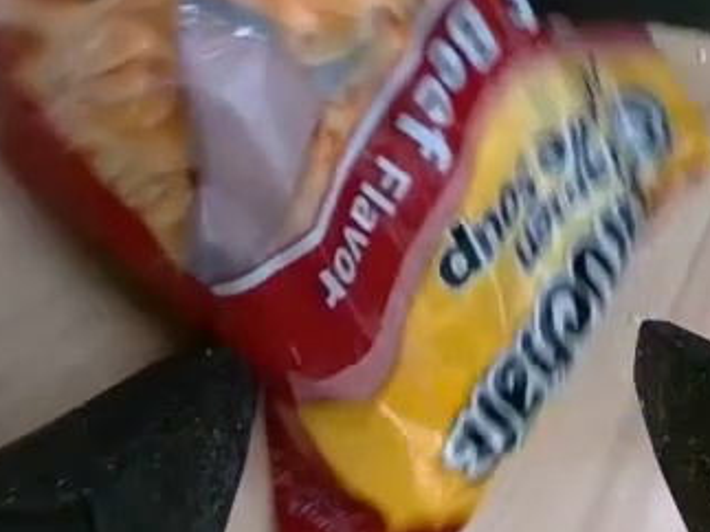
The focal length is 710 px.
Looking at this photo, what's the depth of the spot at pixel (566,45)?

5.0 inches

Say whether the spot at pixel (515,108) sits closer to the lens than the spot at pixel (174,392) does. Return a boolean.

false

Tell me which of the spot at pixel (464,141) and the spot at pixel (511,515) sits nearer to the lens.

the spot at pixel (464,141)

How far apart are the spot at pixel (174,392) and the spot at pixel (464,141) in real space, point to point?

2.4 inches

